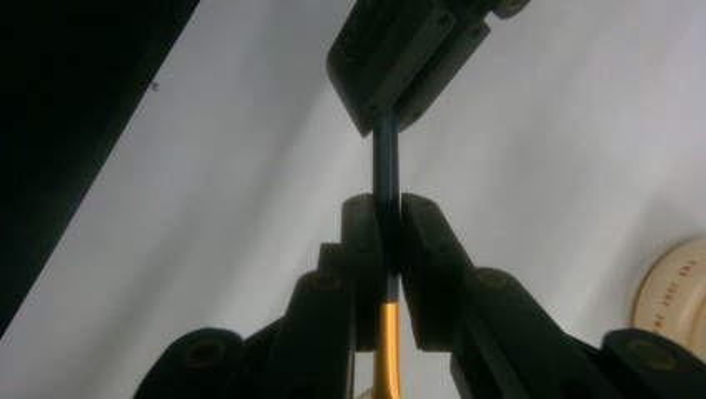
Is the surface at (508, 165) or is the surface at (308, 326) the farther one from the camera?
surface at (508, 165)

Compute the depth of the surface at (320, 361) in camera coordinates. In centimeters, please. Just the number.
4.9

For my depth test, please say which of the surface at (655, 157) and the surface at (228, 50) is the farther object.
surface at (655, 157)

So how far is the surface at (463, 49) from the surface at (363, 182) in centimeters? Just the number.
9.0

